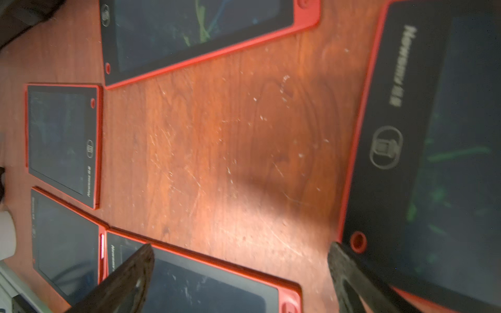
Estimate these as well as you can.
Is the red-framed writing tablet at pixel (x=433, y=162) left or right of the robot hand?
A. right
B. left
A

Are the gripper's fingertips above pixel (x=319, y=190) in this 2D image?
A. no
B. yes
A

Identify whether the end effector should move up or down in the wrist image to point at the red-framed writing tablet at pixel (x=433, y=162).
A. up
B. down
A

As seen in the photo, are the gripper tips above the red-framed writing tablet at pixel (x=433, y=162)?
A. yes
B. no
B

